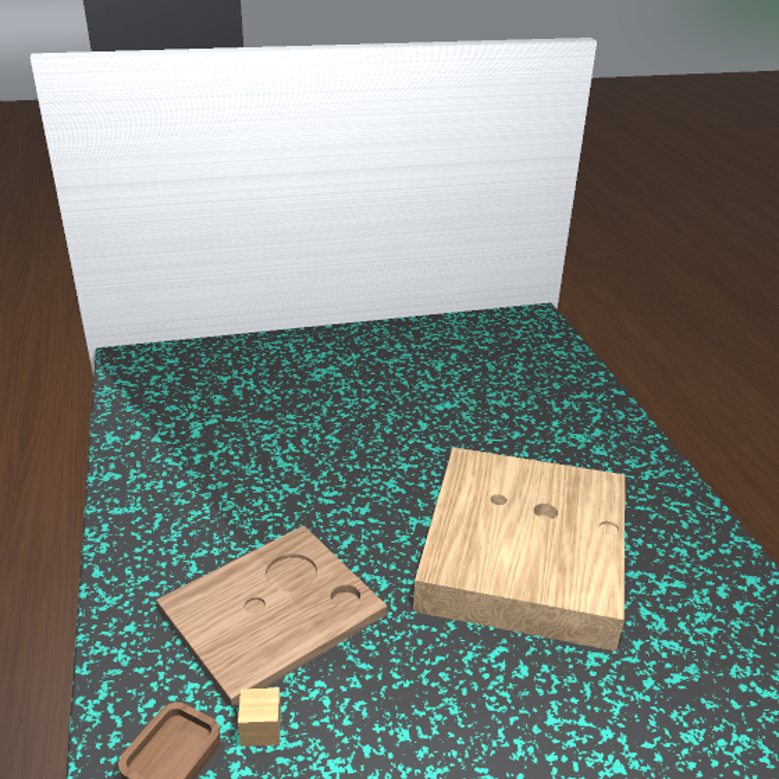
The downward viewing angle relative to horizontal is 34 degrees.
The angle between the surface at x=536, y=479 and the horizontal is 0 degrees.
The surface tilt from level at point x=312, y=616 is 0 degrees.
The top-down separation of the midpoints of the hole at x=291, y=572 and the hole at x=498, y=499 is 22.2 cm.
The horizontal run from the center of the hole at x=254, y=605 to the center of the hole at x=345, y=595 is 8.5 cm.
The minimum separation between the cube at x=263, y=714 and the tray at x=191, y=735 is 1.6 cm.
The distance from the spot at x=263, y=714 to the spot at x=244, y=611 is 12.9 cm.
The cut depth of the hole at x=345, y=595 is 1.0 cm.
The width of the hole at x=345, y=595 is 2.8 cm.
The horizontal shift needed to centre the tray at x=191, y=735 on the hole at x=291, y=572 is 20.6 cm.
